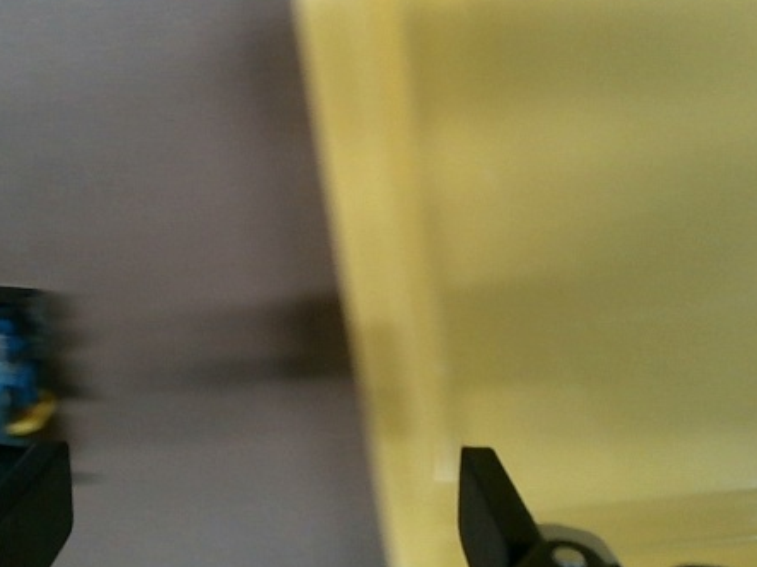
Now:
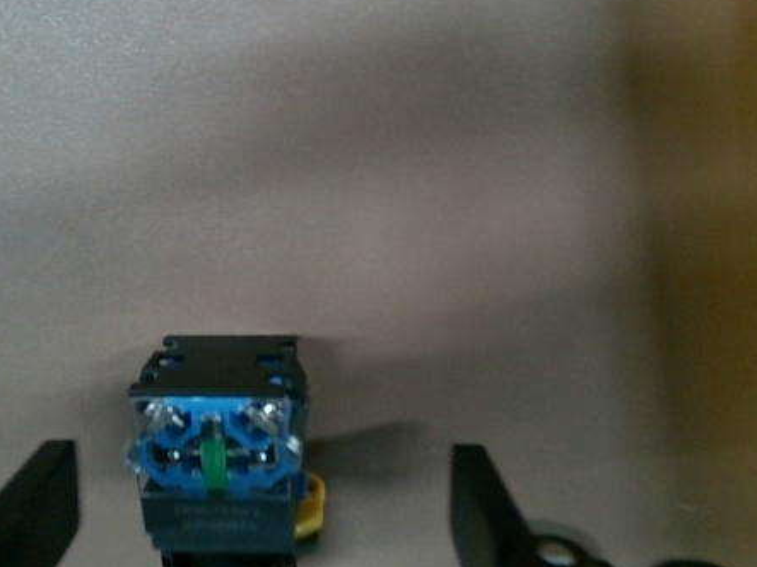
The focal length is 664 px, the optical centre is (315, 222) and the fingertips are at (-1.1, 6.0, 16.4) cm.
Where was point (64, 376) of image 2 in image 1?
out of view
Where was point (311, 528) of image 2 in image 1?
[31, 428]
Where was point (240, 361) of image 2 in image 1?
out of view
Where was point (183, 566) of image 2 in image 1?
out of view
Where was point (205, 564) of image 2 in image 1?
out of view
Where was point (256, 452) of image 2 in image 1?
out of view
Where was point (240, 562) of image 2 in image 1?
out of view
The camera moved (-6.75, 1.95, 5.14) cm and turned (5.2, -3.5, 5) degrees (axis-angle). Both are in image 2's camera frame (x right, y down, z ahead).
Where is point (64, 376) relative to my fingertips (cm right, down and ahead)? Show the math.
Same point in image 1: out of view, so can't triangulate
Depth by eye ≈ 16.5 cm
Right of the camera = (x − centre x) × depth / focal length = (64 − 315) × 16.5 / 664 = -6.2 cm
Down from the camera = (y − centre y) × depth / focal length = (376 − 222) × 16.5 / 664 = 3.8 cm
Offset = (right, down, depth) − fingertips = (-6.2, 3.8, 16.5) − (-1.1, 6.0, 16.4) = (-5.1, -2.2, 0.1) cm
Is that point where the fingertips would close? no
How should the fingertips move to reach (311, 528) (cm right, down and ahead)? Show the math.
Same point in image 1: (31, 428)
Lens distortion: small
Corrected for the turn = (31, 428) rotated by (-5.2, 3.5, -5) degrees = (91, 513)
Disparity in x = 91 − 311 = -220 px
Pixels from centre = 91 − 315 = -224 px
Depth = (focal length × move right − pixels from centre × move ahead) / disparity = (664 × (-6.75) − (-224) × 5.14) / (-220) = (-4482 − (-1151.36)) / (-220) = -3330.64 / (-220) = 15.1 cm
Right of the camera = (x − centre x) × depth / focal length = (311 − 315) × 15.1 / 664 = -0.1 cm
Down from the camera = (y − centre y) × depth / focal length = (528 − 222) × 15.1 / 664 = 7.0 cm
Offset = (right, down, depth) − fingertips = (-0.1, 7.0, 15.1) − (-1.1, 6.0, 16.4) = (1.0, 1.0, -1.3) cm
Is that point where the fingertips would close? yes
